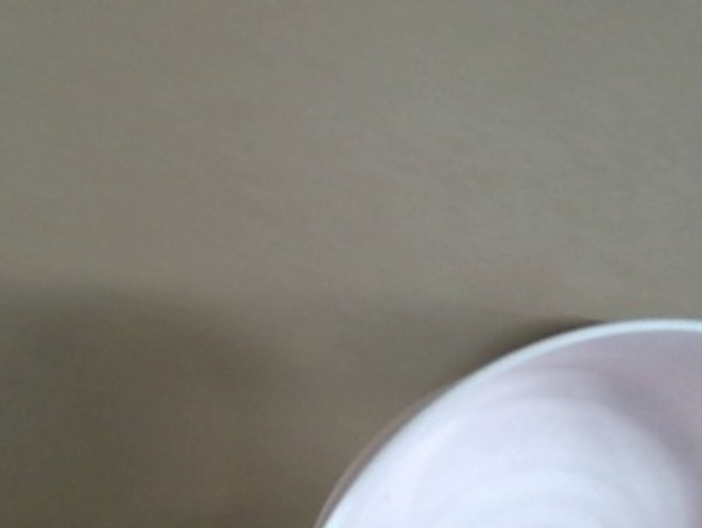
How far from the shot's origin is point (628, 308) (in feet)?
1.087

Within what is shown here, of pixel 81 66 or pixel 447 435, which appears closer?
pixel 447 435

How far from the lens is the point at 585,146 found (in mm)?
322

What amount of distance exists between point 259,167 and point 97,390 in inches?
3.37

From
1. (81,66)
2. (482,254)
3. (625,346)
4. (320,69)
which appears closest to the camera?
(625,346)

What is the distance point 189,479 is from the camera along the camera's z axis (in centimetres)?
28.8

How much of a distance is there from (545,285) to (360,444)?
0.086 meters

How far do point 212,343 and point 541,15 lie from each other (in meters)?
0.154

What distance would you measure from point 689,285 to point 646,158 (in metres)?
0.050

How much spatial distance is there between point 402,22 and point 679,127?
111 millimetres

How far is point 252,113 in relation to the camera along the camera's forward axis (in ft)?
0.946

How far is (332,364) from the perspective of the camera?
301 millimetres

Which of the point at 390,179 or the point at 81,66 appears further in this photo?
the point at 390,179

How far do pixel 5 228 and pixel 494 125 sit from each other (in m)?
0.160

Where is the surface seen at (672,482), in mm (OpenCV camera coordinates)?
(65, 44, 180)

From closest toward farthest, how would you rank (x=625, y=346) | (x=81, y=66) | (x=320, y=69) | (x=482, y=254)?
1. (x=625, y=346)
2. (x=81, y=66)
3. (x=320, y=69)
4. (x=482, y=254)

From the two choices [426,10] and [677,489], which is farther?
[426,10]

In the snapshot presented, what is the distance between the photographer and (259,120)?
0.289m

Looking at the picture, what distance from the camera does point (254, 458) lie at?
29.4cm

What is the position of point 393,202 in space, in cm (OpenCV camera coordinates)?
(1.4, -2.0, 30.3)

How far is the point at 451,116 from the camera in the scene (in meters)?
0.307

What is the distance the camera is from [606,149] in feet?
1.066

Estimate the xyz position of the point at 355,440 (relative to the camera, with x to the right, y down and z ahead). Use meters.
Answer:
(0.002, 0.060, 0.303)
